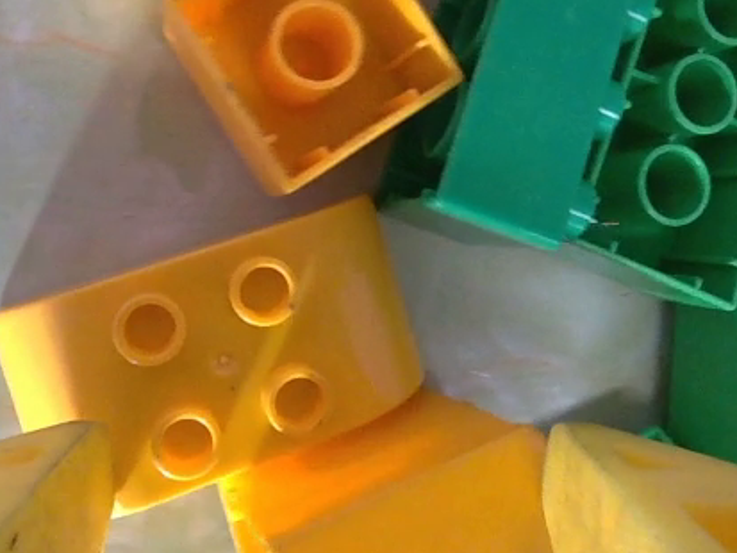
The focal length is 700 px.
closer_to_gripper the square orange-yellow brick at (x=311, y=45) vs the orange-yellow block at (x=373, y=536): the orange-yellow block
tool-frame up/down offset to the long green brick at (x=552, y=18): up by 4.6 centimetres
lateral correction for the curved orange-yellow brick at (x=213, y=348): left
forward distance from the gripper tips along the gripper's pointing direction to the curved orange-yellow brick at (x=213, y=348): 0.7 centimetres
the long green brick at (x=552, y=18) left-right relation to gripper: right
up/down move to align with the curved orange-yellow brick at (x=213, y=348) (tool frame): up by 0.6 centimetres
